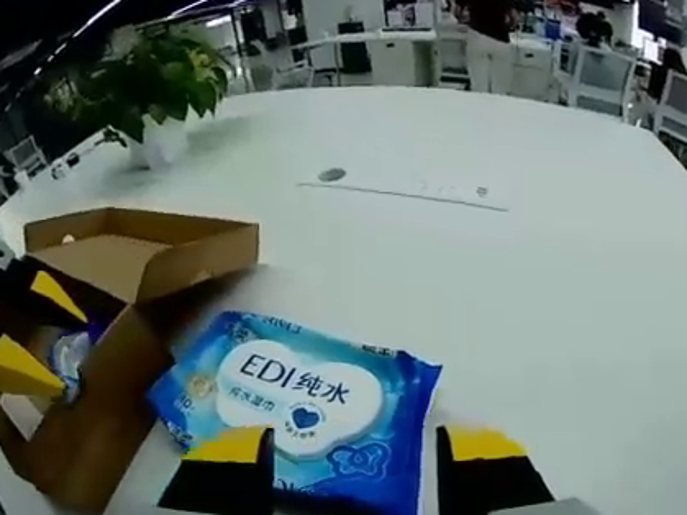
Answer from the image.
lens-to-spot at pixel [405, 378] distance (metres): 0.195
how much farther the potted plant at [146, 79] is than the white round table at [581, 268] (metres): 0.237
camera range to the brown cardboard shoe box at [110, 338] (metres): 0.188
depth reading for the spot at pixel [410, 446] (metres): 0.159
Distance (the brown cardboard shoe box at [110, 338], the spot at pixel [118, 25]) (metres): 7.260
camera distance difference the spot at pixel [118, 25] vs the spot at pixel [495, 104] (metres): 3.580
